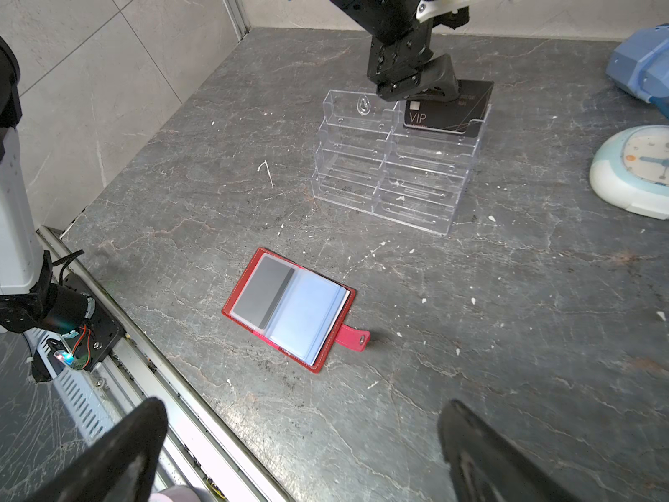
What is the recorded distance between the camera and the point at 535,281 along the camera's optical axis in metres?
0.329

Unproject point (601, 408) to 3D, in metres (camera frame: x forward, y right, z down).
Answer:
(0.273, 0.231, 0.128)

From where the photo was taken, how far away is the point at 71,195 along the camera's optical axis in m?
0.601

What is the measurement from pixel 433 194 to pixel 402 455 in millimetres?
292

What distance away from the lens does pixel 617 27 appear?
0.470 metres

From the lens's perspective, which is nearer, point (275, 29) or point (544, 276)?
point (544, 276)

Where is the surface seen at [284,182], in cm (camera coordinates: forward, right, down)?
(47.1, -8.7, -10.9)

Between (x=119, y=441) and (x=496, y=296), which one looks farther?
(x=496, y=296)

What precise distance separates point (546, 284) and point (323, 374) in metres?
0.259

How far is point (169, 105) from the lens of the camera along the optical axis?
715 millimetres

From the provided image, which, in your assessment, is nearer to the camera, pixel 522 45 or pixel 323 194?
pixel 323 194

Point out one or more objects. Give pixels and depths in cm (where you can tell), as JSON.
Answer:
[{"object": "open card holder", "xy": [348, 338], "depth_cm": 33.1}, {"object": "clear stand", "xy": [386, 178]}, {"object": "vip card", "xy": [440, 114], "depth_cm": 34.1}]

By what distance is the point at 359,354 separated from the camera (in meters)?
0.327

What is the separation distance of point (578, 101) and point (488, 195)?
186 millimetres

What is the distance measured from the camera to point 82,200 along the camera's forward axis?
621 millimetres

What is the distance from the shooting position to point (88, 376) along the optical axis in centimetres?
37.6

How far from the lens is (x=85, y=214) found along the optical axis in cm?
55.5

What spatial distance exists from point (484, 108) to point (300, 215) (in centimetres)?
25.9
